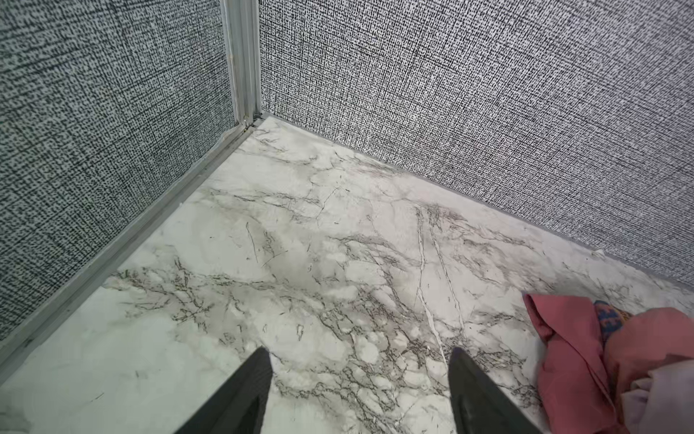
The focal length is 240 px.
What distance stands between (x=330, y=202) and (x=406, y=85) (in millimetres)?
242

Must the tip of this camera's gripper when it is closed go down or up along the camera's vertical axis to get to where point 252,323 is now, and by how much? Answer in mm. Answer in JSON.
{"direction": "down", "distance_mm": 53}

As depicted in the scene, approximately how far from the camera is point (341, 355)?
0.27m

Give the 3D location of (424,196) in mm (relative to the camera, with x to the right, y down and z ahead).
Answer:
(131, -47, 472)

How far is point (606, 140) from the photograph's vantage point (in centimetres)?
42.3

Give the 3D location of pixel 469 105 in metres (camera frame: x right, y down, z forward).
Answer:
(0.200, -0.196, 0.435)

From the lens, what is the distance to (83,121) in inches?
9.97

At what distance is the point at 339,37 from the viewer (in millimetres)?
408

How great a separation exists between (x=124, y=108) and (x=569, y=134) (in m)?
0.67

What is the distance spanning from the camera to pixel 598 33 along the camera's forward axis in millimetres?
335

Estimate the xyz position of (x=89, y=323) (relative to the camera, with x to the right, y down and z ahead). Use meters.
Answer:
(-0.256, 0.089, 0.231)

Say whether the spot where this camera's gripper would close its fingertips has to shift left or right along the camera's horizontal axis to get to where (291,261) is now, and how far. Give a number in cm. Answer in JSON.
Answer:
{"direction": "left", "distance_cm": 8.6}

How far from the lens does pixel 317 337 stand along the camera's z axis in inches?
10.93

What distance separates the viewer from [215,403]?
66 mm

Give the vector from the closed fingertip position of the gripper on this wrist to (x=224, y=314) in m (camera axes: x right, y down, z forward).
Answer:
(-0.145, 0.043, 0.172)

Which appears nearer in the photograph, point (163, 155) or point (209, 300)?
point (209, 300)

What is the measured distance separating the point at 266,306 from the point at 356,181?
252 mm

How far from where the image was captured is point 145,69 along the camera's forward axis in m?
0.30

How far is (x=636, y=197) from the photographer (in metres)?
0.47

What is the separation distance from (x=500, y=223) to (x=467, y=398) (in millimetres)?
485

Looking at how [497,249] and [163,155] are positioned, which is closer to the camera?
[163,155]

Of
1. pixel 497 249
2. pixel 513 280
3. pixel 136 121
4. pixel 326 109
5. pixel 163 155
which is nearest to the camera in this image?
pixel 136 121

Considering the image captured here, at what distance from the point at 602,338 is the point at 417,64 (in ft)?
1.56

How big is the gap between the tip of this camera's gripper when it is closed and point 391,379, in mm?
216

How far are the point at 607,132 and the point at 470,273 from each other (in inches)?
13.00

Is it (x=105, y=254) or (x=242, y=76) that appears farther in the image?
(x=242, y=76)

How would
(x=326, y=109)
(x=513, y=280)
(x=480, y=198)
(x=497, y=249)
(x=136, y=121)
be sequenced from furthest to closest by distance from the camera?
(x=480, y=198)
(x=326, y=109)
(x=497, y=249)
(x=513, y=280)
(x=136, y=121)
